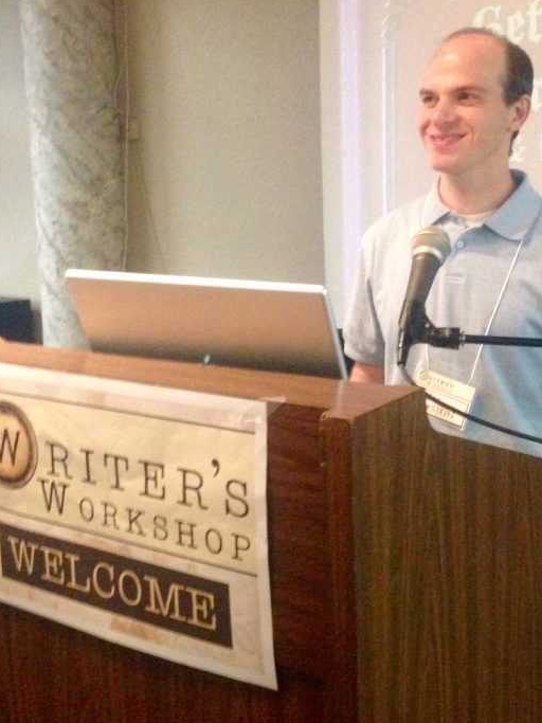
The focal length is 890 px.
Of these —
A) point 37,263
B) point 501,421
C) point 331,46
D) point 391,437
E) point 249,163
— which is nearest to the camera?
point 391,437

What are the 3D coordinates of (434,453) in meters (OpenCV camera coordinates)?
(0.14, 0.08, 0.78)

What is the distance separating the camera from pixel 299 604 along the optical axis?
2.48ft

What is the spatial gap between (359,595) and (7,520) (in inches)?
16.5

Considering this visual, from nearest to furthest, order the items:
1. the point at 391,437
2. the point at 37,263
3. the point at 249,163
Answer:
the point at 391,437 → the point at 249,163 → the point at 37,263

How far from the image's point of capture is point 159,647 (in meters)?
0.85

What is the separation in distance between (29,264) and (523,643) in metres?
4.96

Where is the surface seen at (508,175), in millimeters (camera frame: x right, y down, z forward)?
(385, -302, 1419)

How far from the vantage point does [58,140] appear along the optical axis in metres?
4.65

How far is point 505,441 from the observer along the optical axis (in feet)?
4.47

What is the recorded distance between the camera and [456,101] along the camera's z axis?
1.37 m

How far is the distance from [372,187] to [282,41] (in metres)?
1.03

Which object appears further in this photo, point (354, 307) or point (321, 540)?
point (354, 307)

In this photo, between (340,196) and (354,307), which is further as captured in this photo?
(340,196)

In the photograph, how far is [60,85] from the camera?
459 cm

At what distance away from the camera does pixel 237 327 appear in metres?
0.93

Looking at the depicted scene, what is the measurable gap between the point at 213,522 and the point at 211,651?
123mm

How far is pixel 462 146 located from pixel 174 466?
80 cm

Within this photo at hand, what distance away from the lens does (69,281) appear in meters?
1.04

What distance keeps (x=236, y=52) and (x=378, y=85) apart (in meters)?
1.09

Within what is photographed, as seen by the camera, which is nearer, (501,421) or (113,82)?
(501,421)

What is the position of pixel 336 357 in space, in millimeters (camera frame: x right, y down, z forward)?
(65, -4, 893)

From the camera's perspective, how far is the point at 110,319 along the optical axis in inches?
40.8
